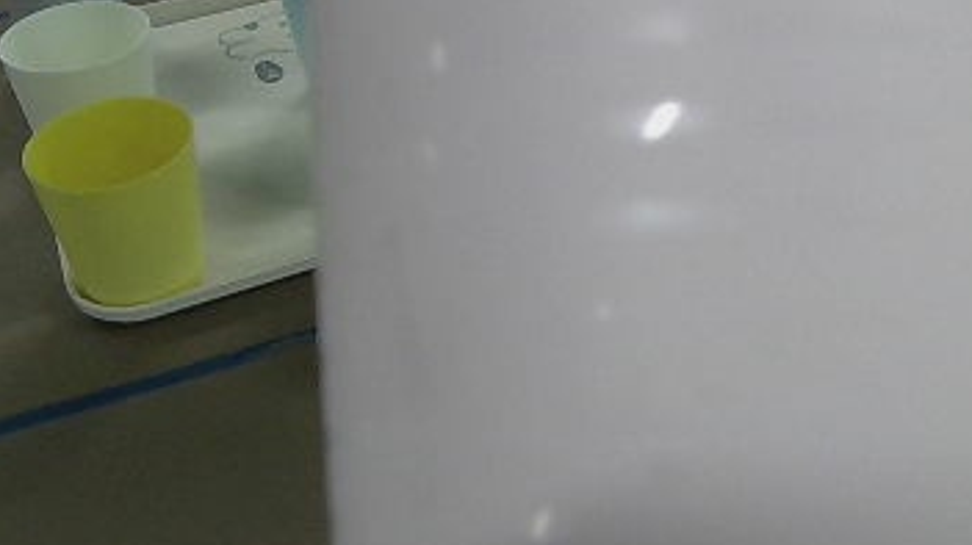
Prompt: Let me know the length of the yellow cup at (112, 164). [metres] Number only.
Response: 0.10

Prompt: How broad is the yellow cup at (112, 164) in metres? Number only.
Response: 0.07

